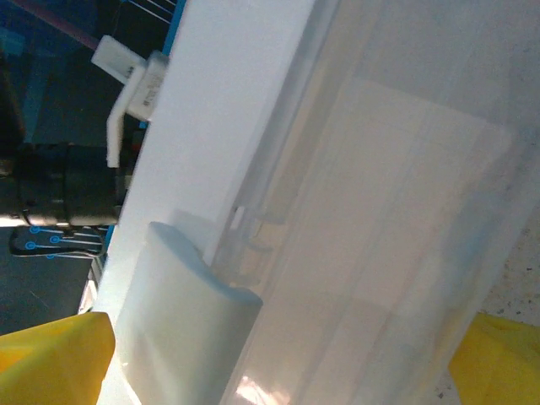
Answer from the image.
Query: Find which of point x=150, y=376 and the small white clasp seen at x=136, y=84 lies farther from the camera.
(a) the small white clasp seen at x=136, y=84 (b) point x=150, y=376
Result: a
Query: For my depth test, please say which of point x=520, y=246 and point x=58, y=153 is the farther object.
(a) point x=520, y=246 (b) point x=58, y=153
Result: b
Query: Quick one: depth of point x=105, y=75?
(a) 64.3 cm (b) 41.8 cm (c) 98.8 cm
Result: a
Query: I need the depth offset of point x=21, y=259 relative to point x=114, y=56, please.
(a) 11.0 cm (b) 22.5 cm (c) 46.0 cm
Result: c
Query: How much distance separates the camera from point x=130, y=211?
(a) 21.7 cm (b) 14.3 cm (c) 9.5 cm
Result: b
